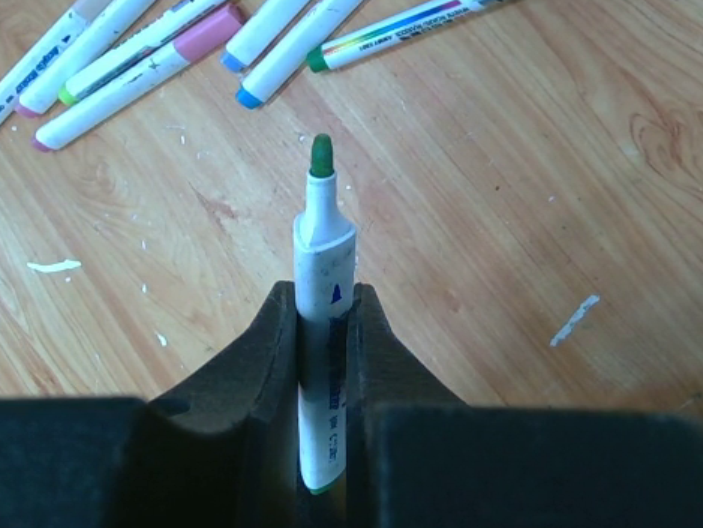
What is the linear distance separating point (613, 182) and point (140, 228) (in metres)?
0.210

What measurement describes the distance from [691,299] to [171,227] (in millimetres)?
220

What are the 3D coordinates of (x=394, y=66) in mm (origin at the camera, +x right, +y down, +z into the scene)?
(18, -80, 232)

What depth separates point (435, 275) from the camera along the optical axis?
24.1 centimetres

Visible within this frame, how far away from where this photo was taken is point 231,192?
10.32 inches

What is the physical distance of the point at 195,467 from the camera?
4.5 centimetres

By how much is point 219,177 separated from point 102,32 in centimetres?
8.6

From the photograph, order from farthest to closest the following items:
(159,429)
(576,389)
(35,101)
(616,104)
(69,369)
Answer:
(69,369) → (35,101) → (576,389) → (616,104) → (159,429)

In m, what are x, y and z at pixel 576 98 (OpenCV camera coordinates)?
(0.084, -0.062, 0.214)

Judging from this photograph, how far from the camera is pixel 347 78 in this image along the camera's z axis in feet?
0.783

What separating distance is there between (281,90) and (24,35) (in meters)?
0.144

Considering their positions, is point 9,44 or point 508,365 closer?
point 508,365

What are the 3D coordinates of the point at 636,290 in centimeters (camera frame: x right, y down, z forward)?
(10.7, 1.0, 21.9)

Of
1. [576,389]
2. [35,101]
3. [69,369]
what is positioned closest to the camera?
[576,389]

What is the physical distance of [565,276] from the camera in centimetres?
22.5

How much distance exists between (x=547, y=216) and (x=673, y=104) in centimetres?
5.9

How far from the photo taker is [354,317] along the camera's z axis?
119 mm

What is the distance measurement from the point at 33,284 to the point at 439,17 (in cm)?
24.1

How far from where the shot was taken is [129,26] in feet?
0.860

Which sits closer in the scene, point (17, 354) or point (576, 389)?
point (576, 389)

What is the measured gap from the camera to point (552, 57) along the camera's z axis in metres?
0.214

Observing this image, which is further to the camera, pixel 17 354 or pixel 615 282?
pixel 17 354

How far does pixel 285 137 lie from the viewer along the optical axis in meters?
0.251
